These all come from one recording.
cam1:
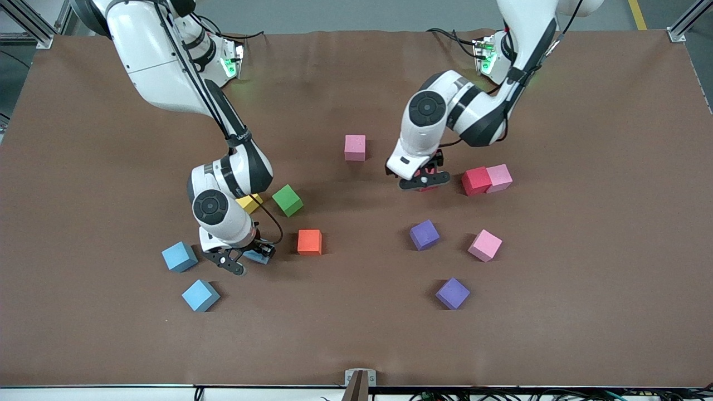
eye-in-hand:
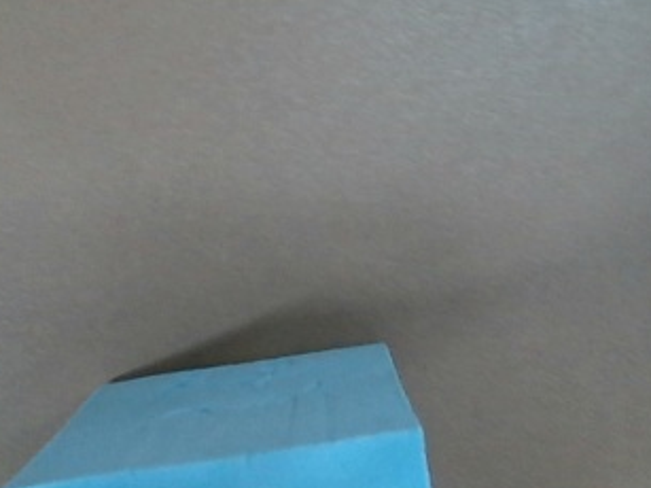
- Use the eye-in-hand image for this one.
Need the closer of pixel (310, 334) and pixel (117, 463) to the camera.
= pixel (117, 463)
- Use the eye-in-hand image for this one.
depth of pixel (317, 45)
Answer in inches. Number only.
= 6.7
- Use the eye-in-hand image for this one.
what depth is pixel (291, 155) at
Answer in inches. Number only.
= 6.7
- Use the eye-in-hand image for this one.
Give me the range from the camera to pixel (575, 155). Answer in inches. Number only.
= 6.8
